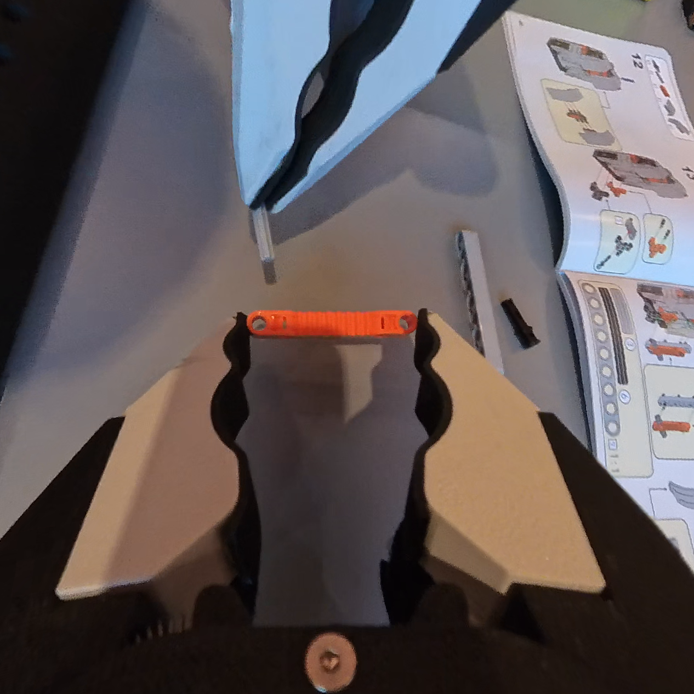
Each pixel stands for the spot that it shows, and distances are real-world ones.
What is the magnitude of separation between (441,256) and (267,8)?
126 mm

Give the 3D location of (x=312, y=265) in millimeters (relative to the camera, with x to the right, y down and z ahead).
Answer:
(-15, -34, 187)

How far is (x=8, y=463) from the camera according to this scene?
0.134 meters

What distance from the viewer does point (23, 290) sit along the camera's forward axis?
14.7 centimetres

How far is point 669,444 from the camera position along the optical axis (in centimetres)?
20.1

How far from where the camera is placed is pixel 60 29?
6.65 inches

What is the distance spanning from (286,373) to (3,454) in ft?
0.307

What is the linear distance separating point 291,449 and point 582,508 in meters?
0.106

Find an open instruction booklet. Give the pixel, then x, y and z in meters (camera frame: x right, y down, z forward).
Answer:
(677, 341), at (0.158, -0.002, 0.216)

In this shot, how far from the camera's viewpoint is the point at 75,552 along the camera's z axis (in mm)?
64

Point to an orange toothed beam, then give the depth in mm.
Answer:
[331, 322], 144 mm

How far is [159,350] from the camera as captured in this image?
0.159 m

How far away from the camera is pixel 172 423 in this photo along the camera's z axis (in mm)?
89

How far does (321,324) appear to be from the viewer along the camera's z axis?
143 millimetres

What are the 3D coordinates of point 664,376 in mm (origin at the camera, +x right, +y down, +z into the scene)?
(146, 14, 208)

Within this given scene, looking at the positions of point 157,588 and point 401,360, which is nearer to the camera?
point 157,588

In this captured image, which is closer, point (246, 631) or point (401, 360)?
point (246, 631)

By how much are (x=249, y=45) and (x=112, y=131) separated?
0.105m
